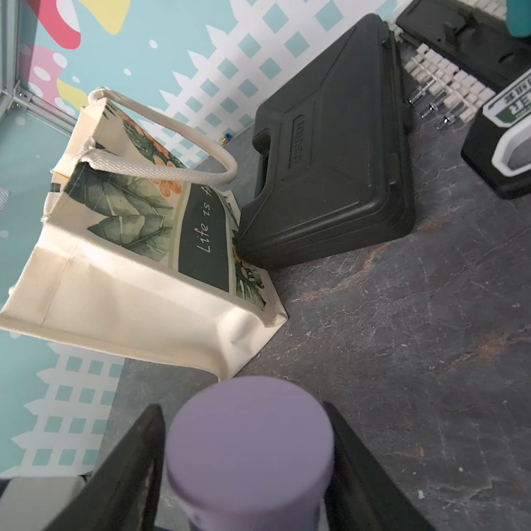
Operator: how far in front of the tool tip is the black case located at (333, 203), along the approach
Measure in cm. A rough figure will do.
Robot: 20 centimetres forward.
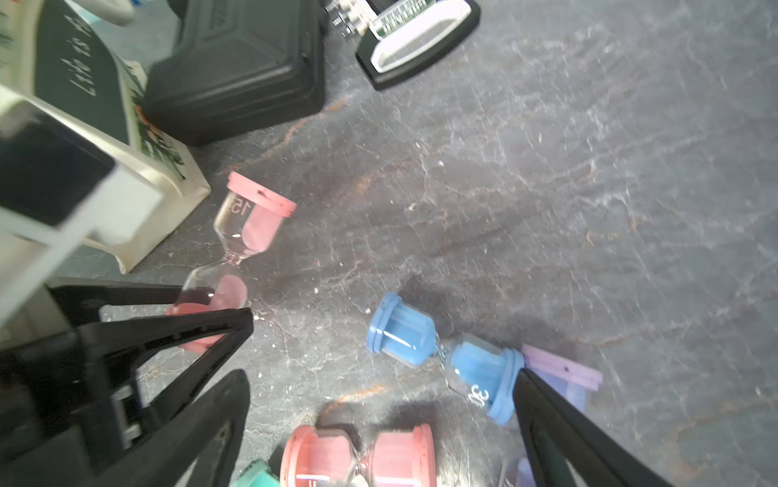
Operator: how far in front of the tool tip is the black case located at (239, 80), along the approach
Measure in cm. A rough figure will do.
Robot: 23 centimetres forward.
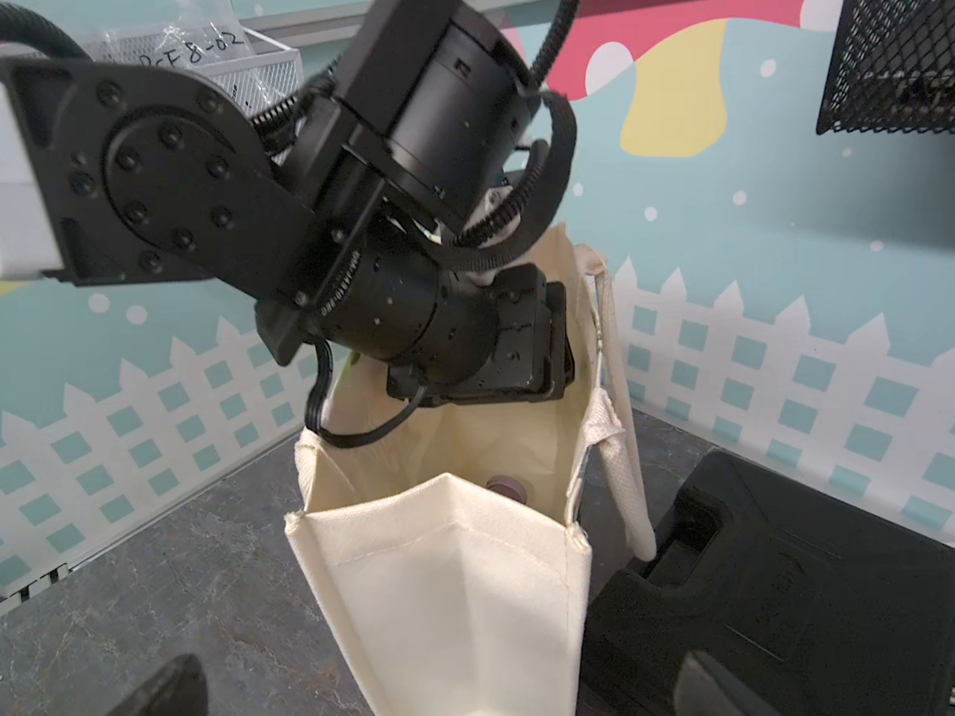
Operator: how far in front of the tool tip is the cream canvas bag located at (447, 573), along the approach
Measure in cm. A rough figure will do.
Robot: 11 centimetres forward.
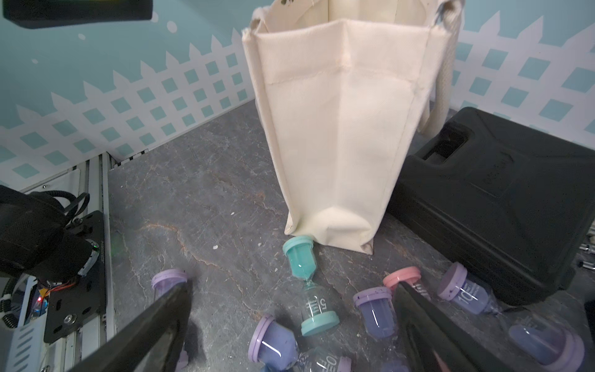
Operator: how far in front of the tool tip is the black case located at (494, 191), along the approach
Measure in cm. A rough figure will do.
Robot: 16 centimetres forward.
